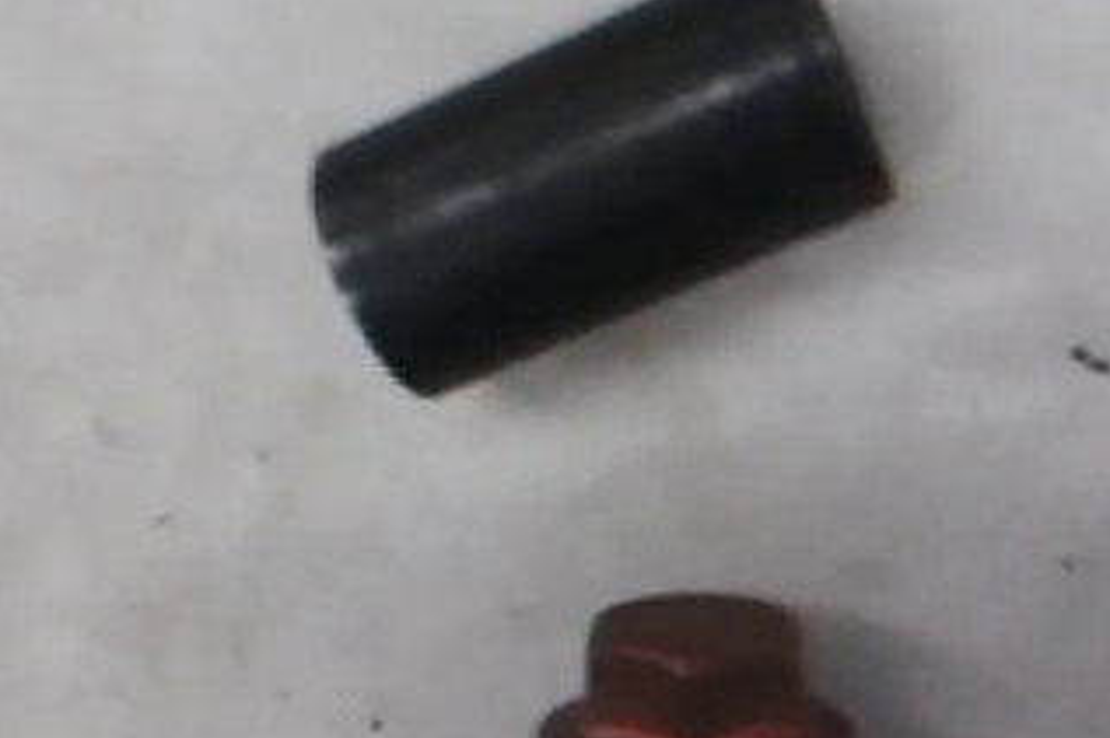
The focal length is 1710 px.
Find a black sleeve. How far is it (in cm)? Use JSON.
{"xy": [600, 162], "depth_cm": 10.6}
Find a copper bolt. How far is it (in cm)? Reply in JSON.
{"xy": [695, 708], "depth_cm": 10.9}
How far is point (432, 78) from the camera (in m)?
0.12
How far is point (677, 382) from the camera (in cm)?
11.9
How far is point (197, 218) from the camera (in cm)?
12.2
